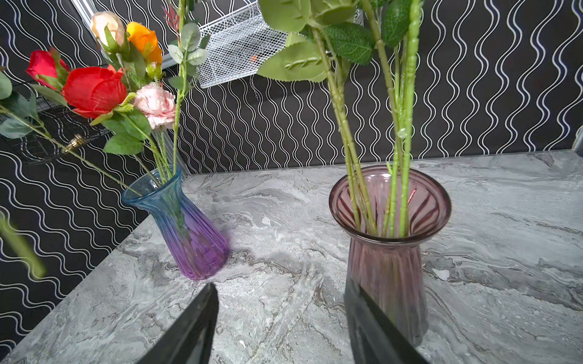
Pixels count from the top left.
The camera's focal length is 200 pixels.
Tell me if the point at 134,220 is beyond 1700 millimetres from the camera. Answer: no
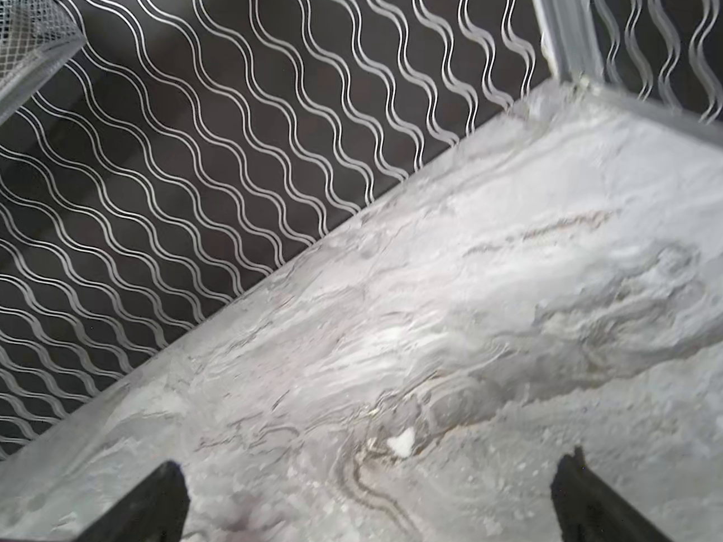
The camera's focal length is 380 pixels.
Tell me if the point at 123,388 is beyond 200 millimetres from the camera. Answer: yes
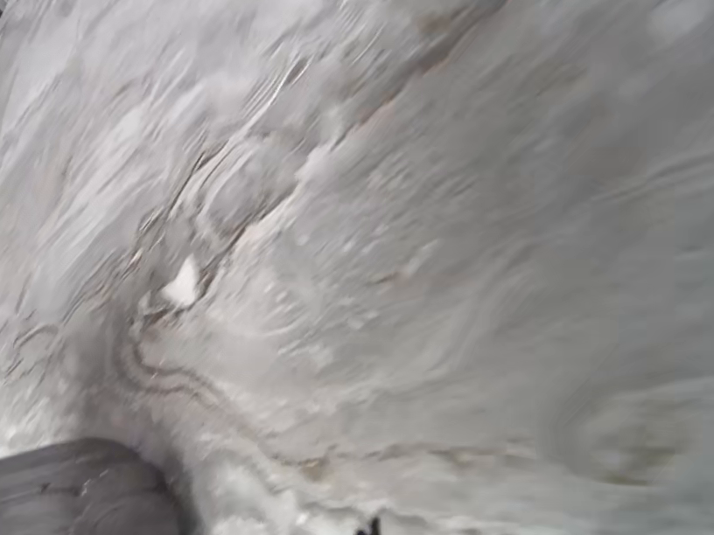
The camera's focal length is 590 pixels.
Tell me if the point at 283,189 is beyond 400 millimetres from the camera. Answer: no
